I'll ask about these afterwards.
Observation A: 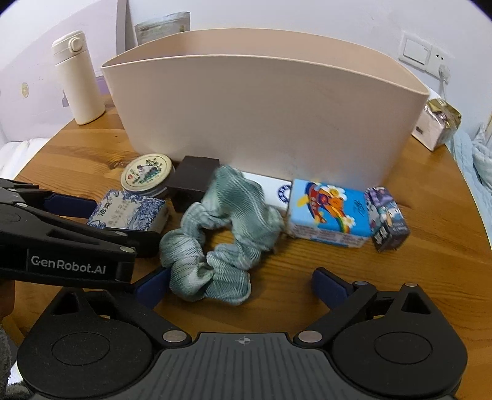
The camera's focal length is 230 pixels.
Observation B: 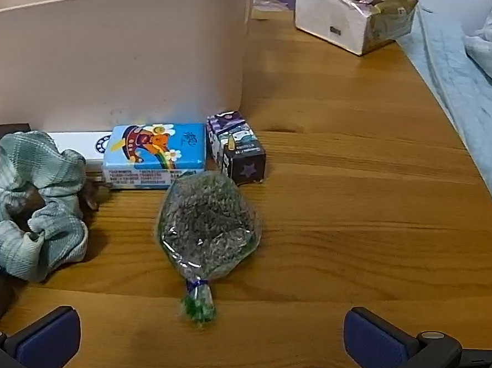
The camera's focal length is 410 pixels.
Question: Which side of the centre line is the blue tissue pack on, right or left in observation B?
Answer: Left.

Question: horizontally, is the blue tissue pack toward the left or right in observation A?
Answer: Right.

